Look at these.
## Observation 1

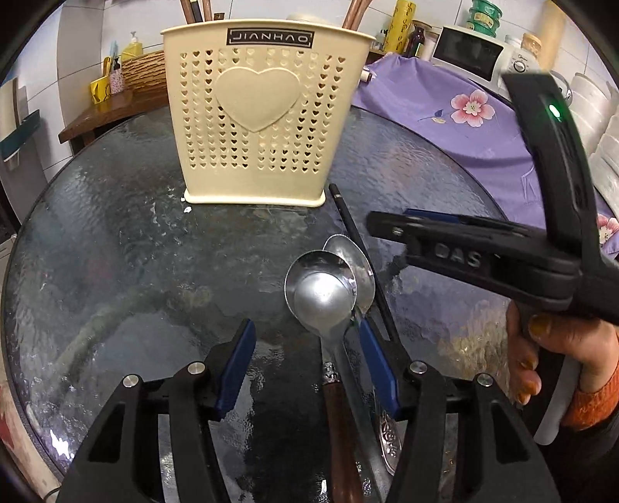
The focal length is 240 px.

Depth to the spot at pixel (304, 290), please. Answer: The photo places the spot at pixel (304, 290) at a depth of 0.144 m.
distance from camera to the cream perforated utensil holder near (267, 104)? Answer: The cream perforated utensil holder near (267, 104) appears at a camera distance of 0.131 m.
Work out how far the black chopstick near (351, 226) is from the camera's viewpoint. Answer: Relative to the camera, the black chopstick near (351, 226) sits at a depth of 0.203 m.
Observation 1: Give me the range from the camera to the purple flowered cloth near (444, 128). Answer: The purple flowered cloth near (444, 128) appears at a camera distance of 0.569 m.
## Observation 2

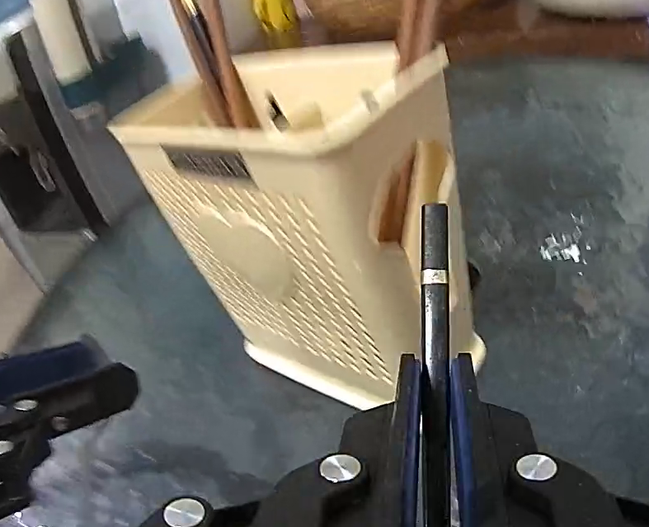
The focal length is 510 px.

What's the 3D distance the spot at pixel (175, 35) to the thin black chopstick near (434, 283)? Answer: The distance of the spot at pixel (175, 35) from the thin black chopstick near (434, 283) is about 0.946 m.
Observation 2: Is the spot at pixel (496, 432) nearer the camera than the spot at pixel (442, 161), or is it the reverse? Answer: Between the spot at pixel (442, 161) and the spot at pixel (496, 432), the nearer to the camera turns out to be the spot at pixel (496, 432).
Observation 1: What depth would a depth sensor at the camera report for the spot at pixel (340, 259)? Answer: The estimated depth of the spot at pixel (340, 259) from the camera is 0.153 m.
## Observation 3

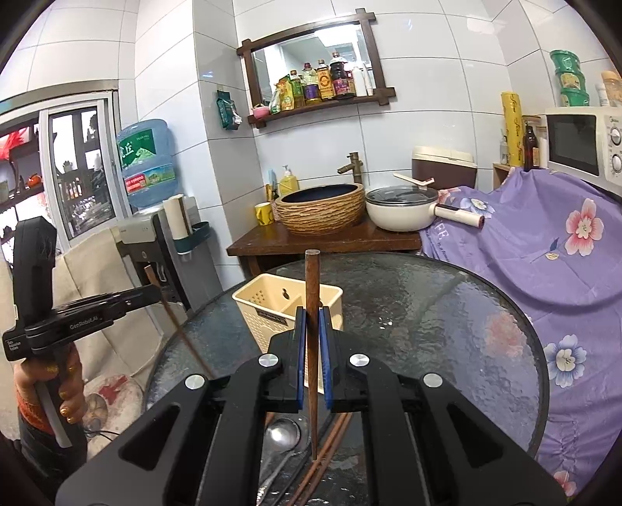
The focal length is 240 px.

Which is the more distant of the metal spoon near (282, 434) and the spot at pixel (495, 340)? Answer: For the metal spoon near (282, 434) versus the spot at pixel (495, 340), the deeper object is the spot at pixel (495, 340).
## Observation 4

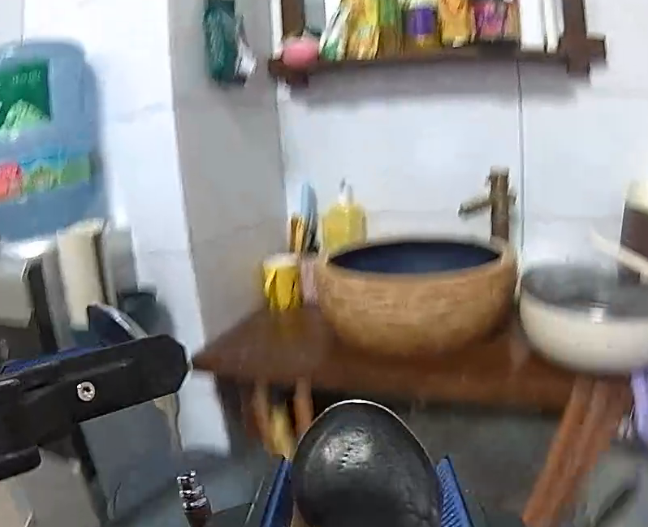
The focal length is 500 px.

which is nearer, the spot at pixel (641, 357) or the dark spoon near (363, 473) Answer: Measured from the camera, the closer of the spot at pixel (641, 357) and the dark spoon near (363, 473) is the dark spoon near (363, 473).
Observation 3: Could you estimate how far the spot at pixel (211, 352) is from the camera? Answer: The camera is separated from the spot at pixel (211, 352) by 0.436 m.
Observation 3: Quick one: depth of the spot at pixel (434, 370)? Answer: The spot at pixel (434, 370) is at a depth of 0.302 m.
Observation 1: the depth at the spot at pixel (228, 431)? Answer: The spot at pixel (228, 431) lies at roughly 0.098 m from the camera.
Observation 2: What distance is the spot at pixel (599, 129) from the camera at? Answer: The distance between the lens and the spot at pixel (599, 129) is 0.377 m.
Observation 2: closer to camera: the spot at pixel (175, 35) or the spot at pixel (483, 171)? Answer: Of the spot at pixel (175, 35) and the spot at pixel (483, 171), the camera is closer to the spot at pixel (483, 171).
